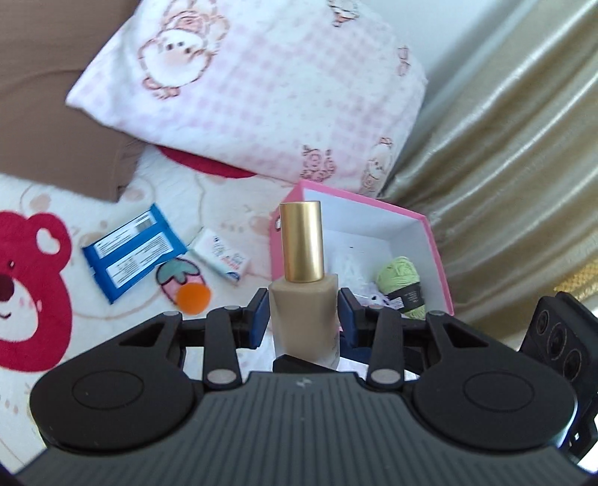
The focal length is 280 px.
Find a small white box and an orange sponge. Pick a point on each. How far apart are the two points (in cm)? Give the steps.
Small white box: pixel (224, 257), depth ≈ 37.2 cm
Orange sponge: pixel (193, 297), depth ≈ 31.3 cm
Offset across the image ≈ 5.0 cm
Depth offset = 37.2 - 31.3 = 5.9 cm
Distance = √(offset across the image² + depth offset²) = √(5.0² + 5.9²) = 7.7 cm
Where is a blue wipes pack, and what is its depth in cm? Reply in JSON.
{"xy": [131, 255], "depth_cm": 30.6}
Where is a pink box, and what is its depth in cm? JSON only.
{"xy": [431, 247], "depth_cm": 48.9}
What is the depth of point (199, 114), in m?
0.34
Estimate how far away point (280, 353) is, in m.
0.15
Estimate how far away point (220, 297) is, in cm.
36.1
